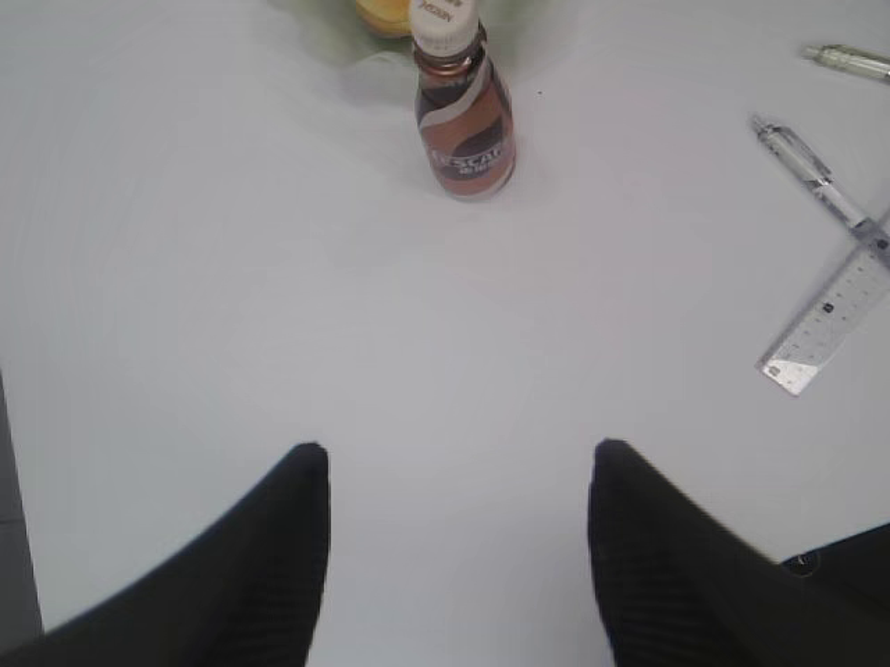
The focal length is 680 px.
In the wrist camera view, aligning the jaws with the bottle near x=465, y=114 takes a move of 0.6 cm right and 3.9 cm up.
Ignoring sideways offset, the bottle near x=465, y=114 is ahead of the fingertips along the gripper's axis by 28.3 cm.
